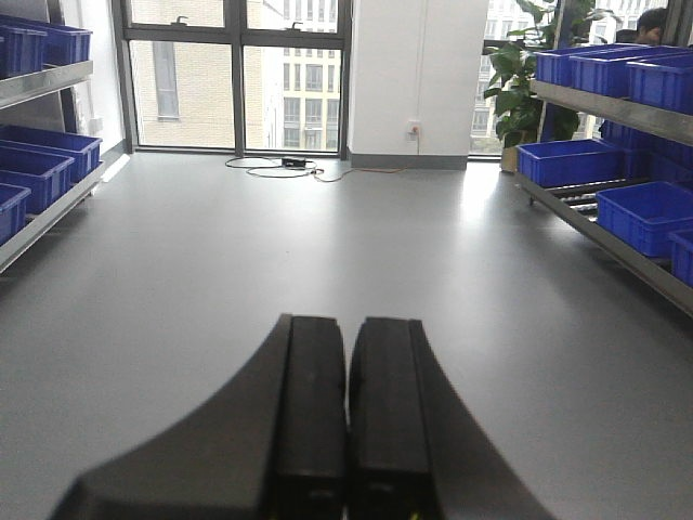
Prompt: How much farther into the scene does point 589,385 lie than point 368,497?
Response: about 1.56 metres

Prompt: i need the depth for point 102,362
Response: about 1.65 metres

Prompt: If you measured from the camera, how much farther would point 404,24 be than point 273,272?
Response: about 1.55 metres

Prompt: Judging from the image, how far is point 368,497 from point 102,362?
Response: about 1.77 metres

Prompt: Can you tell how far point 186,195 is from the camera?
Response: about 3.27 metres

